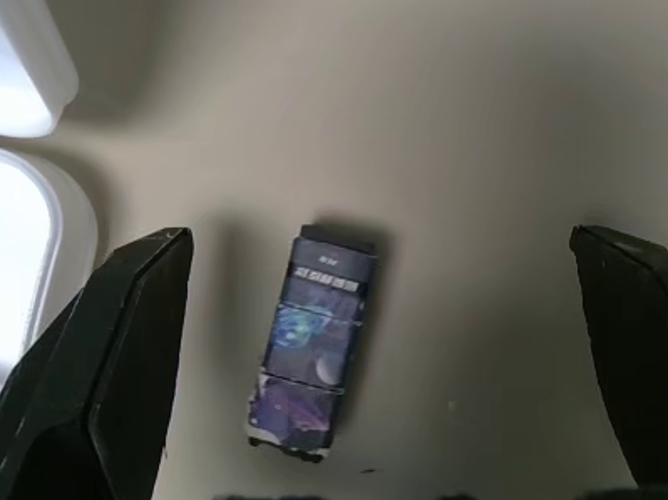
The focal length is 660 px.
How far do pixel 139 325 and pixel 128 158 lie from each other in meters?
0.051

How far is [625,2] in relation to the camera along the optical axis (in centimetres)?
12.5

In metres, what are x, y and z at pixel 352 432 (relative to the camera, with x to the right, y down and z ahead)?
(0.004, 0.036, 0.133)

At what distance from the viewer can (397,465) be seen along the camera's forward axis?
0.133 m

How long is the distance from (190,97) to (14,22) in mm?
50

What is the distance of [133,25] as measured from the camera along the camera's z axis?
0.133 metres

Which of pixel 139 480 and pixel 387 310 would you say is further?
pixel 387 310

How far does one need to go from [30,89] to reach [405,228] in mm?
71

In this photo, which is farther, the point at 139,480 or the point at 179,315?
the point at 179,315

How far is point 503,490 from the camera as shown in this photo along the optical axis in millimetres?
133

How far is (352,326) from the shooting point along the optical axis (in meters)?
0.123

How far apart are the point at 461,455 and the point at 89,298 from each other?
0.079 meters

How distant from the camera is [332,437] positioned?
12.3 cm

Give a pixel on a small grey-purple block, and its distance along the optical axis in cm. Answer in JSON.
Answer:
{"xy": [312, 335], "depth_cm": 12.3}

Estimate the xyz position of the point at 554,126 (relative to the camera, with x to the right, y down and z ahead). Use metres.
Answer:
(0.043, -0.024, 0.128)

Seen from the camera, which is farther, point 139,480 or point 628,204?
point 628,204

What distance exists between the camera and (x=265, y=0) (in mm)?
131

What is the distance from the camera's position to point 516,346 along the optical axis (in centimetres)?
13.2
